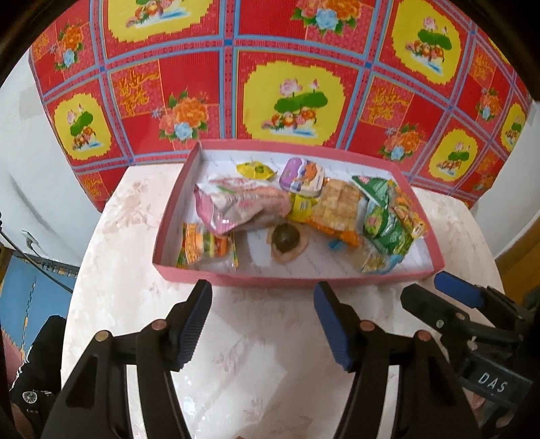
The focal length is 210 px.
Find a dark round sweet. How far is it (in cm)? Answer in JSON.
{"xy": [286, 236], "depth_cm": 18.4}
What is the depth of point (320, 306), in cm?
10.3
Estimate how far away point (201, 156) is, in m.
0.247
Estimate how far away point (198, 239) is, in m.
0.162
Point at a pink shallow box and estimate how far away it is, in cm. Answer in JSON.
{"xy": [212, 157], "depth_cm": 25.1}
